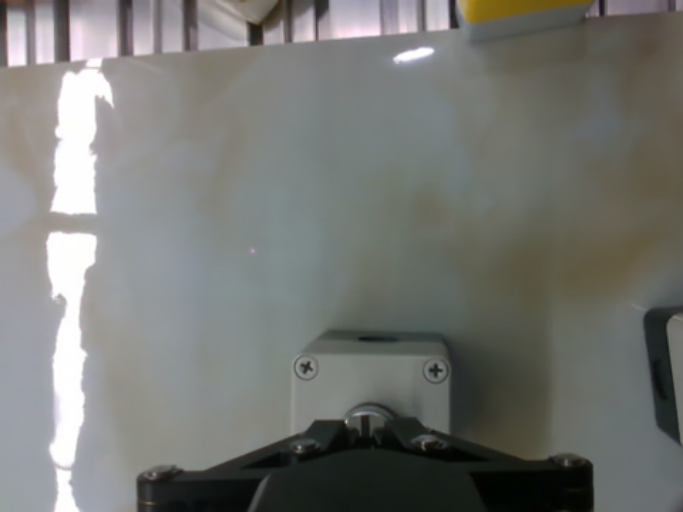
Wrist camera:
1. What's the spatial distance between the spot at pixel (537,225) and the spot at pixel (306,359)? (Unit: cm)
16.0 centimetres
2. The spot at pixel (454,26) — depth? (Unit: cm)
37.5 centimetres
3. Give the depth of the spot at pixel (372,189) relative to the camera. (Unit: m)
0.379 metres
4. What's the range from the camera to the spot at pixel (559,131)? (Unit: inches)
14.4 inches
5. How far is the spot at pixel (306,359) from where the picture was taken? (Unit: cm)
29.9 centimetres
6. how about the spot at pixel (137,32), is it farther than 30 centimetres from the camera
yes
